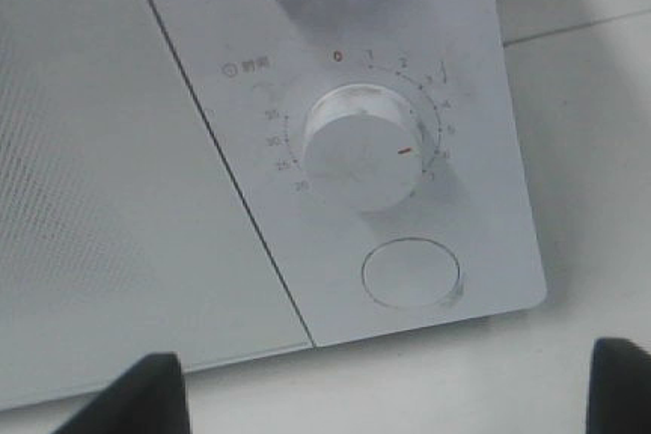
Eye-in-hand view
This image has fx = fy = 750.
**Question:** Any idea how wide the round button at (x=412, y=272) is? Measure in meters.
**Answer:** 0.035 m

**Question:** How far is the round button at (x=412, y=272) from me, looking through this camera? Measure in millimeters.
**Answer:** 268 mm

